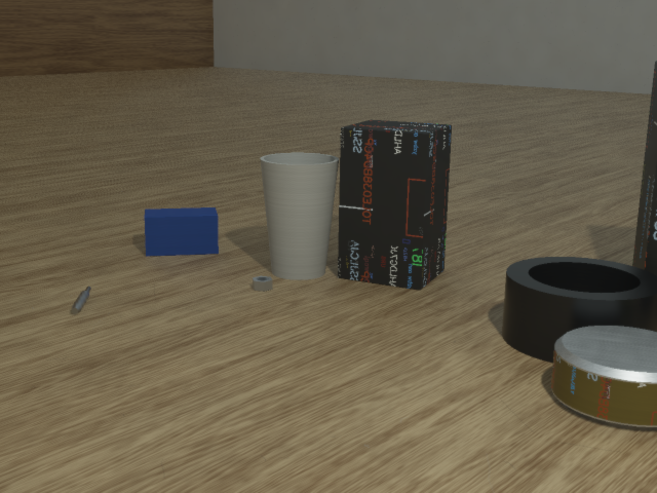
**From the point at (614, 186), how far is the block at (181, 231)? No need to be exact.**
Measured in 3D, the distance from the point at (614, 186) to the block at (181, 231) is 67 cm.

**Say the depth of the plug at (81, 300). No need to be exact.**
The distance between the lens and the plug at (81, 300) is 68 cm.

**What's the depth of the block at (181, 231) in this frame? No need to be exact.**
The camera sees the block at (181, 231) at a depth of 83 cm.

**Need depth of the cup at (299, 212) from the camera. No need to be exact.**
The picture puts the cup at (299, 212) at a depth of 74 cm.

